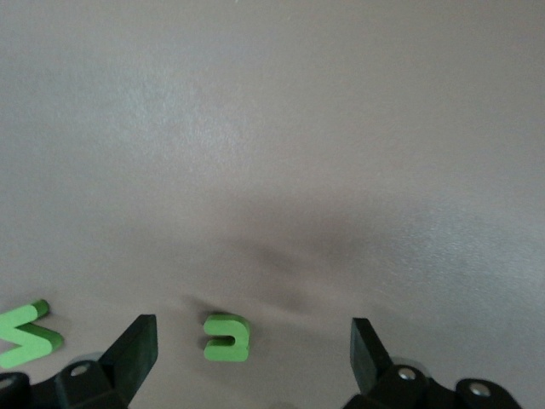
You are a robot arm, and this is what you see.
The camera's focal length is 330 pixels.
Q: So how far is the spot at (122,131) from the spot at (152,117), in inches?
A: 0.7 inches
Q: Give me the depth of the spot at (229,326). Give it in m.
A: 0.177 meters
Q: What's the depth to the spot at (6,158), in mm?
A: 178 millimeters
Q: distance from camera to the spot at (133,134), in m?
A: 0.176 meters
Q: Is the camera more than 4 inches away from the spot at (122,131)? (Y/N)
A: Y
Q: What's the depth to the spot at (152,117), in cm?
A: 17.5 centimeters
